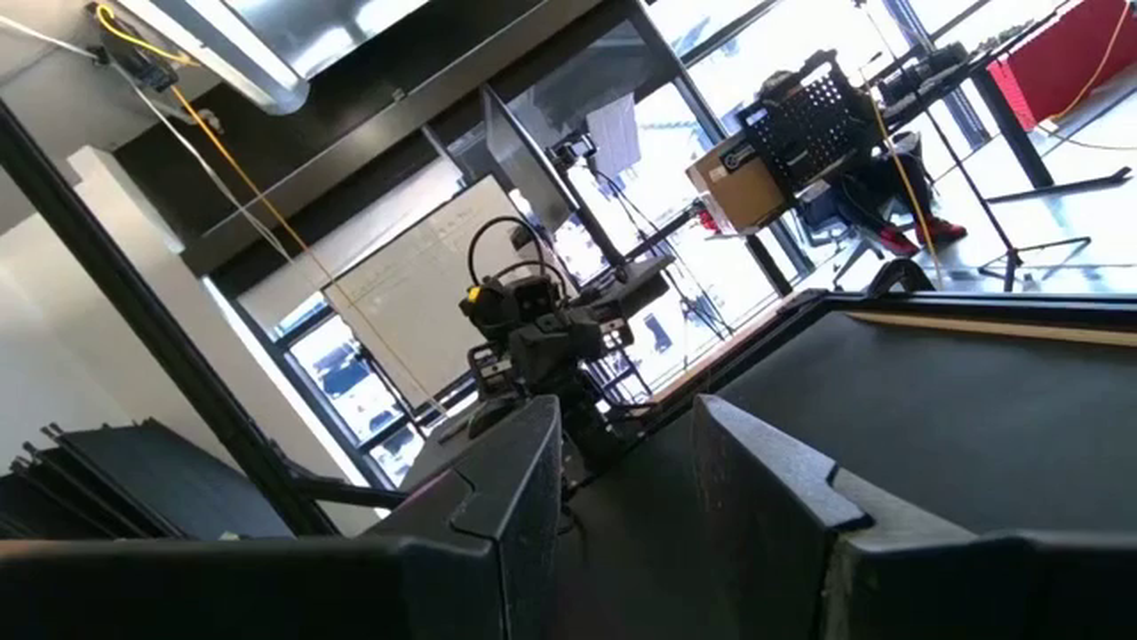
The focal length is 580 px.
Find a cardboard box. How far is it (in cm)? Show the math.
Pixel: (743, 198)
Opposite edges: (713, 149), (760, 226)
Size in the image = √((760 - 713)² + (226 - 149)²) = 90 px
Actual size ≈ 37.7 cm
Depth = focal length × actual size / size in the image = 580 × 37.7 / 90 = 243.0 cm
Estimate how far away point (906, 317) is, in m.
0.618
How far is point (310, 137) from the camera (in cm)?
348.2
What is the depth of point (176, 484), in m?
2.833
